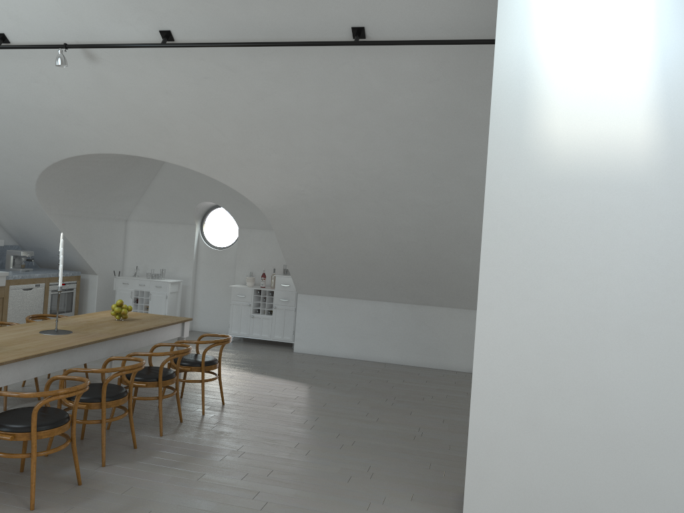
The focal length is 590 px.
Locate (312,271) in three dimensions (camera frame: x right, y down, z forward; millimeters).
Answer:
(-431, 476, 8593)

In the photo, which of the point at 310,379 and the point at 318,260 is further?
the point at 318,260

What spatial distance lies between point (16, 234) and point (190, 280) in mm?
2831

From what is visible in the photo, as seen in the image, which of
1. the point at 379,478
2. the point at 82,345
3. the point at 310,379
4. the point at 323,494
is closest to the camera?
the point at 323,494

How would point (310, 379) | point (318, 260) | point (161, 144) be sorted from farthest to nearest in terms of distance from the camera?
point (318, 260) → point (310, 379) → point (161, 144)

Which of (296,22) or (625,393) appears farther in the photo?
(296,22)

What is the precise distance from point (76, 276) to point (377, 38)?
6.90 meters

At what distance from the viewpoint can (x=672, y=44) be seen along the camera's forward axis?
338 centimetres

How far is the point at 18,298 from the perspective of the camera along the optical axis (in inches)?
336

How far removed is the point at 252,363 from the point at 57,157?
12.2ft

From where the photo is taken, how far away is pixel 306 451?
4.94 m

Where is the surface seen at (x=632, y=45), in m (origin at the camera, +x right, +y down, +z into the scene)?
(1.68, -1.12, 3.43)

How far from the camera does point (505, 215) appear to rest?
3.57 meters

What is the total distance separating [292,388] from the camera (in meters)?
6.96

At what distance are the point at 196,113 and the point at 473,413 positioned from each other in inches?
176

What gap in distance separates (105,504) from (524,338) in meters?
2.81

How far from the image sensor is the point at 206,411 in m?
5.83

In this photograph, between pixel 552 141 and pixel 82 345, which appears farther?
pixel 82 345

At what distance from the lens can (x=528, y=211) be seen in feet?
11.6

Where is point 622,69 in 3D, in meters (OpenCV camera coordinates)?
(1.63, -0.98, 3.44)

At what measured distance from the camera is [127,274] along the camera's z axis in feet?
35.1

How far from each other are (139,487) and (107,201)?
258 inches

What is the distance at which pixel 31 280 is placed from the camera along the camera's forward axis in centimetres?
877
